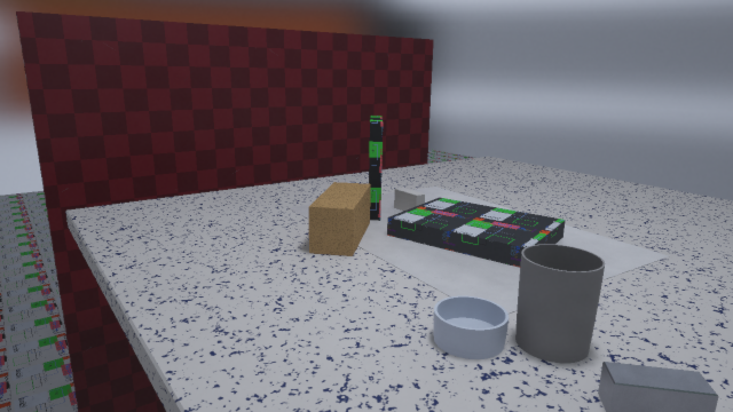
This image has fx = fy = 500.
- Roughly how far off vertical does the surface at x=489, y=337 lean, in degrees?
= 1
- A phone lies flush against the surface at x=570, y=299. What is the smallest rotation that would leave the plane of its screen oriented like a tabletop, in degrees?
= 89
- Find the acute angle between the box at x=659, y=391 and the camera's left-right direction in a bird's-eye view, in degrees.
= 10
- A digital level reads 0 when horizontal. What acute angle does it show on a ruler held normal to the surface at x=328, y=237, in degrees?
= 0
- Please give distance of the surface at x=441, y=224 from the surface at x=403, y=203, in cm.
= 16
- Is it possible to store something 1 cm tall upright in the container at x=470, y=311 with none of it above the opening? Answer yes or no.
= yes
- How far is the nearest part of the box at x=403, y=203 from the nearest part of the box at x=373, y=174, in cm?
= 2
